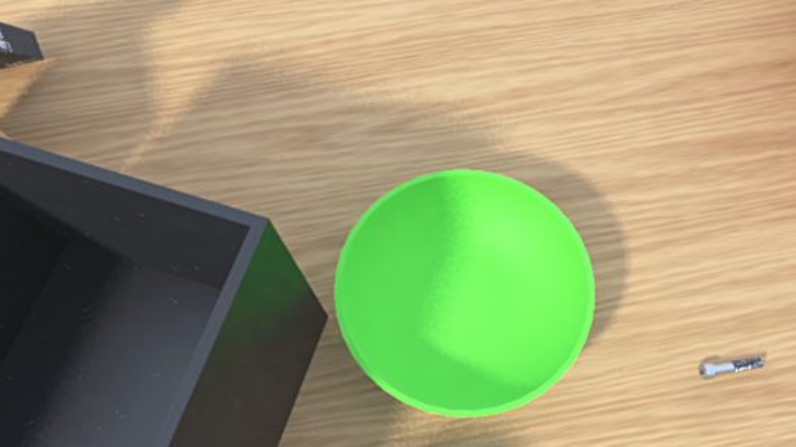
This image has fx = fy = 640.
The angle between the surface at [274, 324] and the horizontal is 90°.
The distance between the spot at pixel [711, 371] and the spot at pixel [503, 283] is 0.118 m.
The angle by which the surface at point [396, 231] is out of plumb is 42°.
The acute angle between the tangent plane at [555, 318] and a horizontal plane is 45°.
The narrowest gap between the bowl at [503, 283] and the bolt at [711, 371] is 0.071 m.
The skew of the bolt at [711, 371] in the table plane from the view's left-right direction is 8°.
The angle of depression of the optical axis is 66°.
